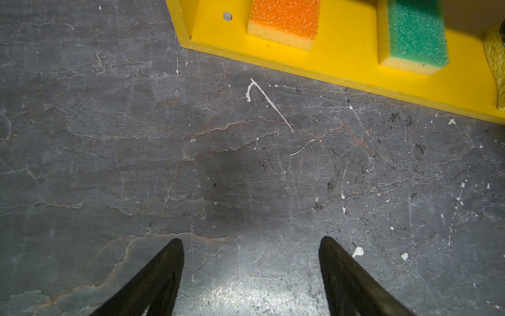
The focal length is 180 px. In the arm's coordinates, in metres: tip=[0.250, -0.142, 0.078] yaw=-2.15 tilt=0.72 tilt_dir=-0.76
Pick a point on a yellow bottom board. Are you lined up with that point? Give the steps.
Yellow bottom board: at (341, 60)
Where the gripper would land if lowered straight down: (238, 228)
Error right in the picture ≈ 0.110 m
Error up in the picture ≈ 0.163 m
Picture right, in the arm's axes = (cos(yaw), sin(yaw)) = (cos(-2.15), sin(-2.15)) = (-0.547, -0.837)
Picture up, in the arm's axes = (-sin(yaw), cos(yaw)) = (0.837, -0.547)
Move = error right * picture right + error up * picture up = 0.110 * (-0.547, -0.837) + 0.163 * (0.837, -0.547) = (0.076, -0.181) m
Goal = tip + move = (0.250, -0.142) + (0.076, -0.181) = (0.326, -0.323) m
Length of the move = sqrt(0.076^2 + (-0.181)^2) = 0.196 m
Lined up (within 0.02 m)? 0.196 >= 0.02, so no
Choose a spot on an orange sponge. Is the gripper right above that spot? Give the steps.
Orange sponge: at (283, 21)
Where the gripper would land if lowered straight down: (238, 228)
Error right in the picture ≈ 0.037 m
Error up in the picture ≈ 0.182 m
Picture right, in the arm's axes = (cos(yaw), sin(yaw)) = (cos(-2.15), sin(-2.15)) = (-0.547, -0.837)
Picture up, in the arm's axes = (-sin(yaw), cos(yaw)) = (0.837, -0.547)
Move = error right * picture right + error up * picture up = 0.037 * (-0.547, -0.837) + 0.182 * (0.837, -0.547) = (0.132, -0.131) m
Goal = tip + move = (0.250, -0.142) + (0.132, -0.131) = (0.382, -0.273) m
Length of the move = sqrt(0.132^2 + (-0.131)^2) = 0.186 m
Lined up (within 0.02 m)? 0.186 >= 0.02, so no
